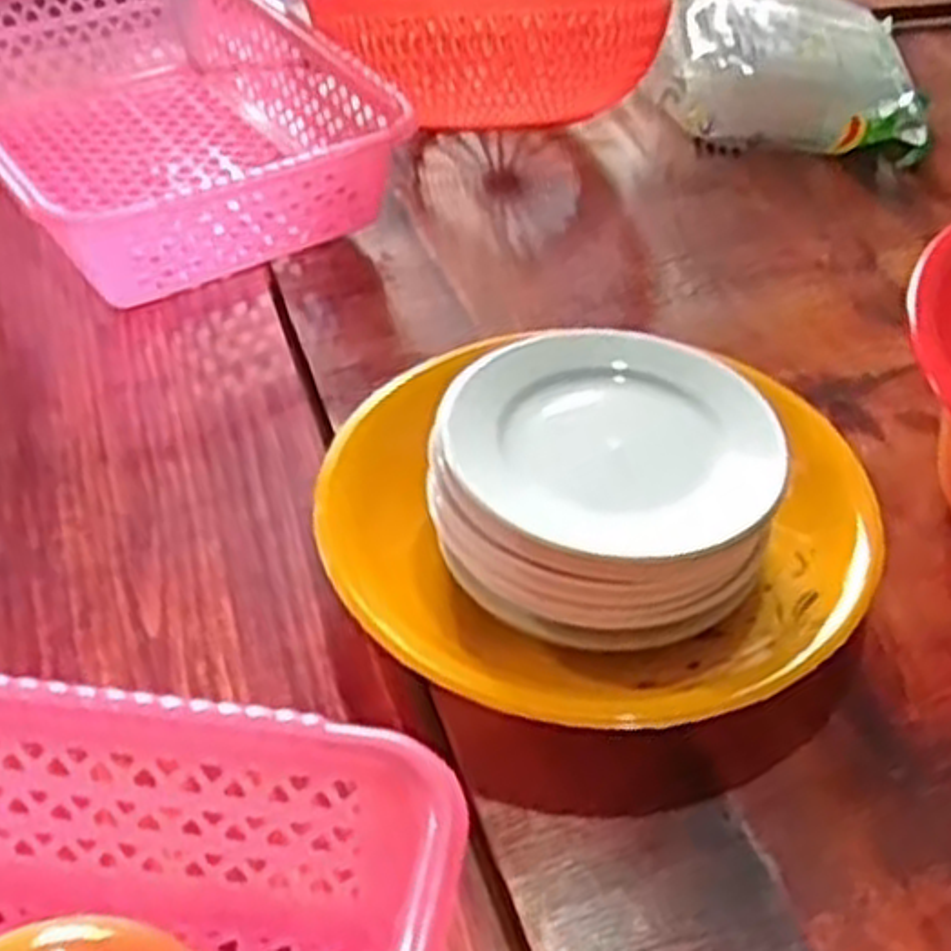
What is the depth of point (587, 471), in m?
0.53
